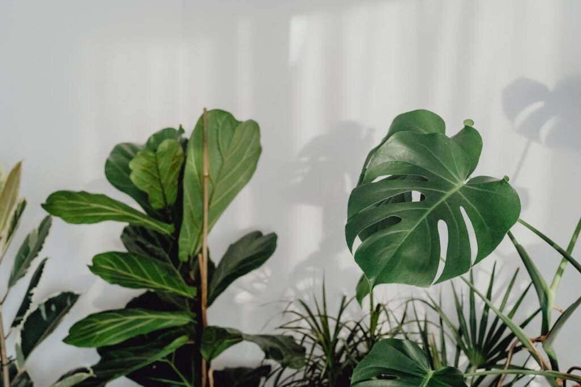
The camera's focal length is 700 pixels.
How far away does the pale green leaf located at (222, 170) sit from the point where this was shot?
150.3 cm
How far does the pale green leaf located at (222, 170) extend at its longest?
32.0 cm
